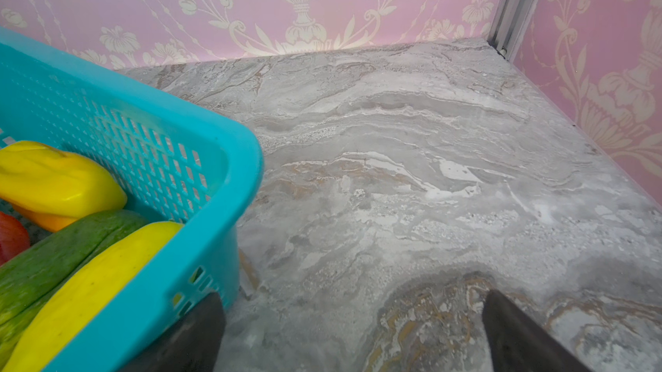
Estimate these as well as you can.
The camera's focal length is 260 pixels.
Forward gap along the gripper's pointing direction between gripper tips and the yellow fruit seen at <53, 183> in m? 0.081 m.
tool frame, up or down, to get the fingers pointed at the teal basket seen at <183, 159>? Up.
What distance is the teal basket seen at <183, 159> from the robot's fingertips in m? 0.113 m.
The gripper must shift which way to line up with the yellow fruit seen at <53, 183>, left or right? Left.
